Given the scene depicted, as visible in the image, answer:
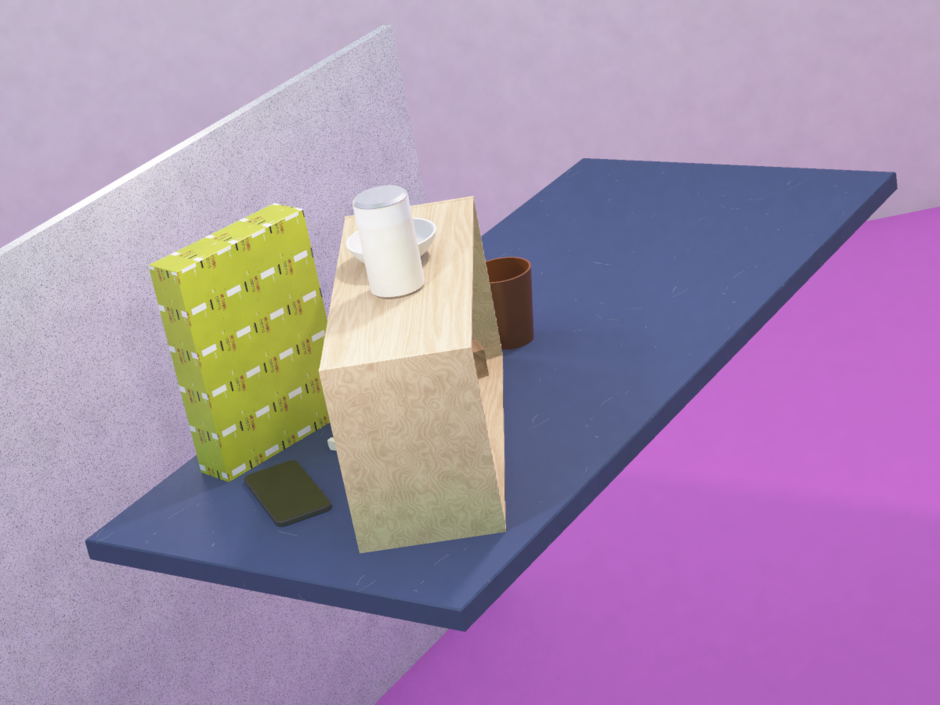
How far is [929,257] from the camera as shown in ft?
16.717

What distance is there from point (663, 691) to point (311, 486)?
1.258 metres

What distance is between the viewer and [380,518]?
2.403 m

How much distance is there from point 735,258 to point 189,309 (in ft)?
2.839

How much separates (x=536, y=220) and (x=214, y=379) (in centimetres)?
84.2

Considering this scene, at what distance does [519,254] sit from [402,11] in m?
1.989

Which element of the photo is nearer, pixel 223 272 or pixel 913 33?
pixel 223 272

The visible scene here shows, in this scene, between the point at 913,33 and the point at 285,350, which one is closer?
the point at 285,350

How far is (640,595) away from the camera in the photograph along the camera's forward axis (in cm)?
392.8

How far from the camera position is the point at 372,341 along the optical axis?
7.783ft

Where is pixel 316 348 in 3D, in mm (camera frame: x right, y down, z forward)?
(-199, -5, 2710)

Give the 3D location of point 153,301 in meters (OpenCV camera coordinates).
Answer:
(-0.480, -0.076, 3.158)

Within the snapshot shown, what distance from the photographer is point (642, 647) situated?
376.9 centimetres

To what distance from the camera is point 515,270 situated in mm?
2881

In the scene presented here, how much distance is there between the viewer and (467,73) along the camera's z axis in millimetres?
5103

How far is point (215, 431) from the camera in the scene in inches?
102.96

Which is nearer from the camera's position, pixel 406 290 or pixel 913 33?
pixel 406 290
